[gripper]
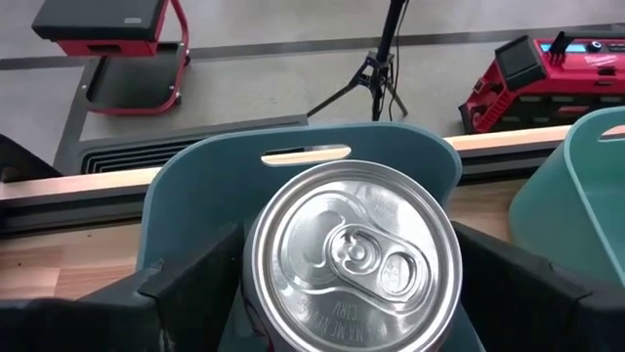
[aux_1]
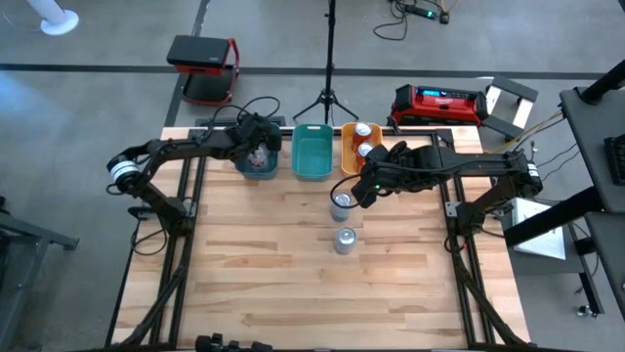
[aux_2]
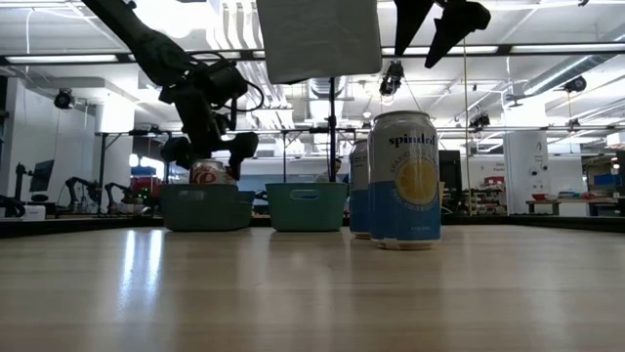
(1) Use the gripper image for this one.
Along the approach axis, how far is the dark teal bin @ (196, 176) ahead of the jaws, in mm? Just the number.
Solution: 45
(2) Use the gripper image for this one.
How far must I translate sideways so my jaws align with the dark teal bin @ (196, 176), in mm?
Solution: 67 to the left
